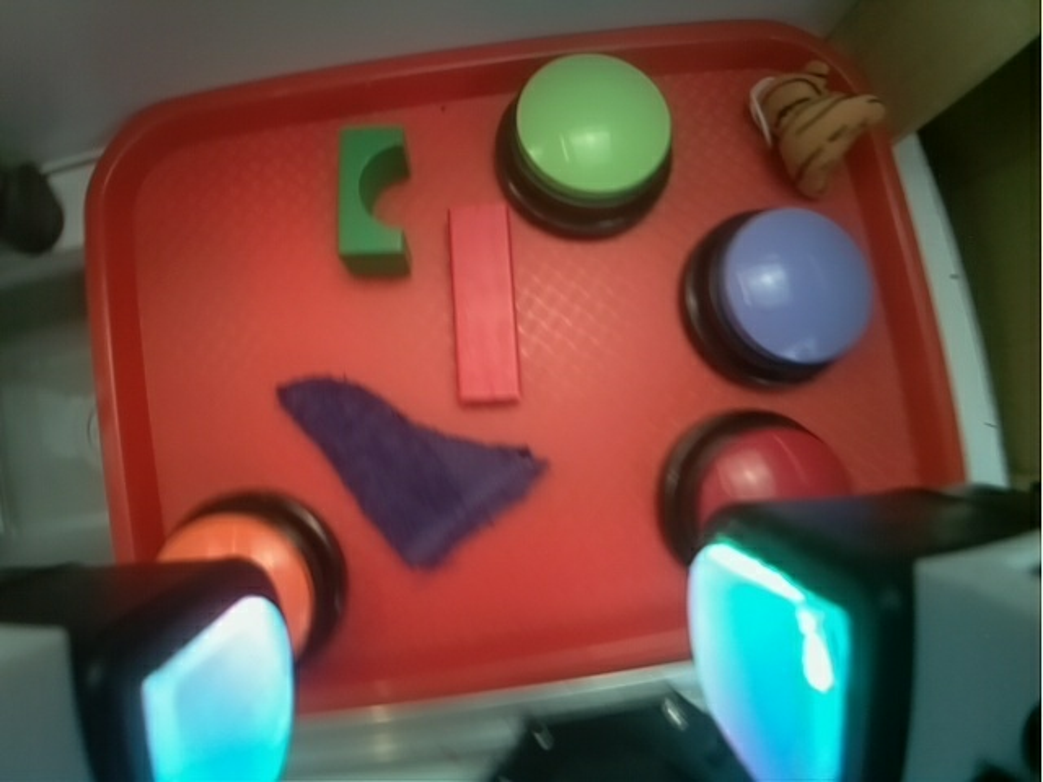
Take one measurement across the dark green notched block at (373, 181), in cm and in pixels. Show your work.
True span ≈ 6.8 cm
Edge pixels: (373, 126), (373, 276)
Apparent span = 276 − 126 = 150 px
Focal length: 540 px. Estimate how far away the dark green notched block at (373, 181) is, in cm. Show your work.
Distance = focal length × true span ÷ apparent span = 540 × 6.8 ÷ 150 = 24.5 cm
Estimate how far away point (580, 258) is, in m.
0.265
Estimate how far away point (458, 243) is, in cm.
25.0
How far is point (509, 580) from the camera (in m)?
0.249
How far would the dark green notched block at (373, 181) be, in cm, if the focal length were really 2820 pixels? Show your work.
Distance = focal length × true span ÷ apparent span = 2820 × 6.8 ÷ 150 = 127.8 cm
